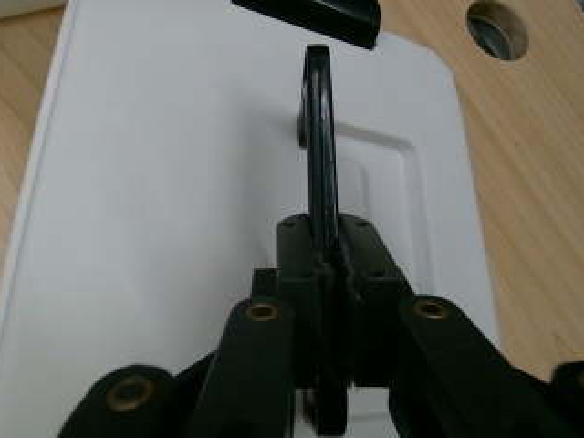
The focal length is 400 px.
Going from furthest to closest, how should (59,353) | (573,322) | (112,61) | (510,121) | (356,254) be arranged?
(510,121)
(573,322)
(112,61)
(59,353)
(356,254)

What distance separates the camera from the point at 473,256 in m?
0.190

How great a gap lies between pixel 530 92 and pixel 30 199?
293mm

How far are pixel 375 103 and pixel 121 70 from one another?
12.3 cm

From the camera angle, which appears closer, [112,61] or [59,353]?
[59,353]

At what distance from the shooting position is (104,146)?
0.162m

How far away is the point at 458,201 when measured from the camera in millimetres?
198

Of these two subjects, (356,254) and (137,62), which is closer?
(356,254)

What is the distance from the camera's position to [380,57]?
221 mm

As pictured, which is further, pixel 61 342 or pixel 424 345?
pixel 61 342

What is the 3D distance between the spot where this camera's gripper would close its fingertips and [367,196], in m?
0.088

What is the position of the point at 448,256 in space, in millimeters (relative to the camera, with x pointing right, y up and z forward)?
(73, -17, 185)

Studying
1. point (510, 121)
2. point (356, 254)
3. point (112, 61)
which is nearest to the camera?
point (356, 254)

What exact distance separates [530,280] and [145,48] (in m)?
0.235

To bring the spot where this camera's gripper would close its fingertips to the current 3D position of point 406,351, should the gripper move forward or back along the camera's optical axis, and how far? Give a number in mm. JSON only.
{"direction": "back", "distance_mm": 45}

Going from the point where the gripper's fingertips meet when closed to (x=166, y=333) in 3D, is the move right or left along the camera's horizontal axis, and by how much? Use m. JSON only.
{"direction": "left", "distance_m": 0.051}

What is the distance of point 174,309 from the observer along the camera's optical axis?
144 millimetres

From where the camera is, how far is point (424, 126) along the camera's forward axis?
21.1 centimetres

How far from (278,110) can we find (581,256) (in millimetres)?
199

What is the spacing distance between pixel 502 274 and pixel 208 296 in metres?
0.163

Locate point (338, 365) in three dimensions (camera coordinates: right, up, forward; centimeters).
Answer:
(1.0, -3.2, 8.6)

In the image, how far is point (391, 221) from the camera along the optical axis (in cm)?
19.2

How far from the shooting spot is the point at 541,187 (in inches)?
9.58

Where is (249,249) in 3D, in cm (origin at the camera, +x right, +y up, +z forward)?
(-1.8, -1.3, 16.8)

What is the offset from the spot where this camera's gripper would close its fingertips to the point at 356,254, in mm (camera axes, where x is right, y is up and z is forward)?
(6, -1, -27)

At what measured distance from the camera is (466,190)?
0.664ft

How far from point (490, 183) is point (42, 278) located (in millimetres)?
230
